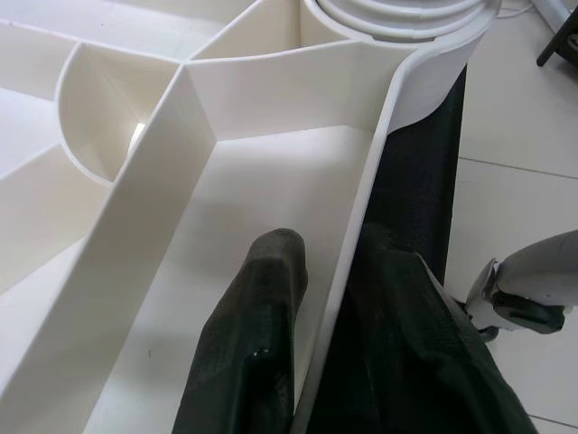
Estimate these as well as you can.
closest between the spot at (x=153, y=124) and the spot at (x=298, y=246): the spot at (x=298, y=246)
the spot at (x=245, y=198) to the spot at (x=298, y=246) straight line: 5 centimetres
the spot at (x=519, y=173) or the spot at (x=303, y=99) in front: the spot at (x=303, y=99)
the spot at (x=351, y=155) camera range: 13 centimetres
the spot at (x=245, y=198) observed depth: 13 centimetres
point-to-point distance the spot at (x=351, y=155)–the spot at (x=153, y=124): 7 centimetres
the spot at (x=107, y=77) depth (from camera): 13 centimetres
